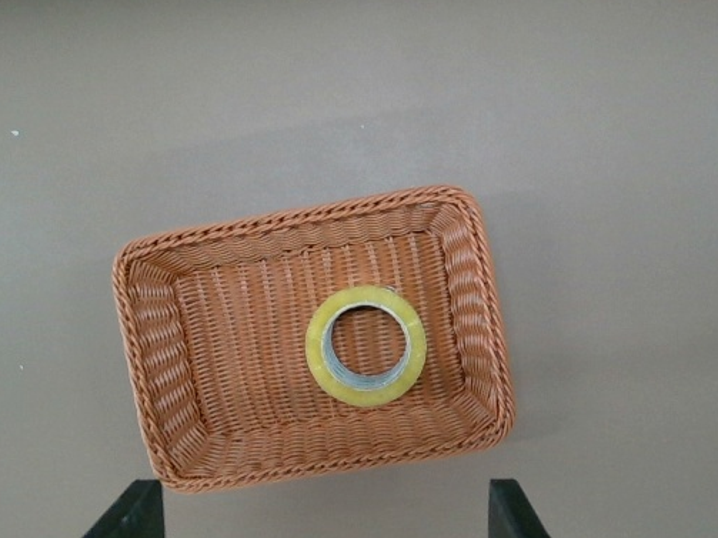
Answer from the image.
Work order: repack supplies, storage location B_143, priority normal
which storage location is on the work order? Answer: B_143
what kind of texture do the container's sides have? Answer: woven, wicker-style
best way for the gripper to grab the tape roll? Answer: pinch the ring wall, one finger inside the hole
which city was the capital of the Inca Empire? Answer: Cusco
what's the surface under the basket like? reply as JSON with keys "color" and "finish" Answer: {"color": "grey", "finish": "smooth"}
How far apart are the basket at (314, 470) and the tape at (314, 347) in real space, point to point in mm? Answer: Roughly 115 mm
